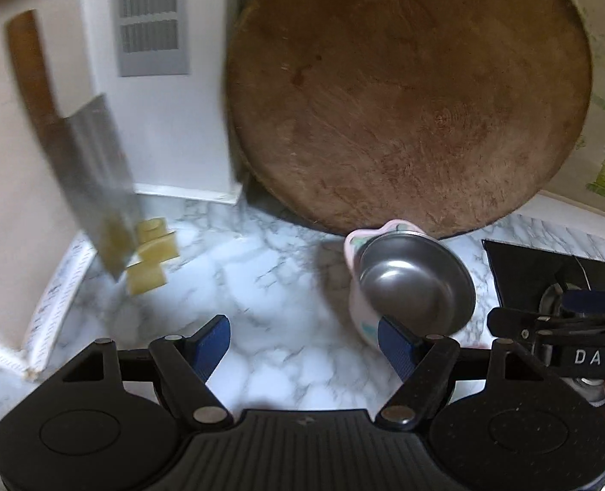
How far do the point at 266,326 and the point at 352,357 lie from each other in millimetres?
91

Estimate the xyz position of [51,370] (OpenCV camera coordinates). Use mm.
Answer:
(-233, 116, 212)

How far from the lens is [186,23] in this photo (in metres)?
0.213

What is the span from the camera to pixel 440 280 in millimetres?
313

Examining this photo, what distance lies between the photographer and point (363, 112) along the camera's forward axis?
26.4cm

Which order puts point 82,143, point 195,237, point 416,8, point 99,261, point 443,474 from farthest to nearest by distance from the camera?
1. point 195,237
2. point 99,261
3. point 82,143
4. point 416,8
5. point 443,474

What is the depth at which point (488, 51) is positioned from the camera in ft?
0.665

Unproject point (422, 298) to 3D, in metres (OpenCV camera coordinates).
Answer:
(0.124, 0.055, 0.313)

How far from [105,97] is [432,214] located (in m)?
0.381

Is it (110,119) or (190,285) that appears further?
(190,285)

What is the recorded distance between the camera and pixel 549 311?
1.101 feet

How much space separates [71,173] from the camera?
0.230 meters

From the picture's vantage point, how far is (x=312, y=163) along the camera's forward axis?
0.311 meters

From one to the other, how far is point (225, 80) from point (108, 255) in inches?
8.70

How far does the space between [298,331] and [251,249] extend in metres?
0.119

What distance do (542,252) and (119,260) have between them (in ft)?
2.006

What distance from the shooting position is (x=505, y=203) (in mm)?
337

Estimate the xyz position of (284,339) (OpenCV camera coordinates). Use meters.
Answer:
(-0.018, 0.093, 0.307)

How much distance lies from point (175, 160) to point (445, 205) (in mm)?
310

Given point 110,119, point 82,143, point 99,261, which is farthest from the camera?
point 99,261

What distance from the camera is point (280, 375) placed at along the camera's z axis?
0.282m

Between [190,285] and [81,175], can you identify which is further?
[190,285]
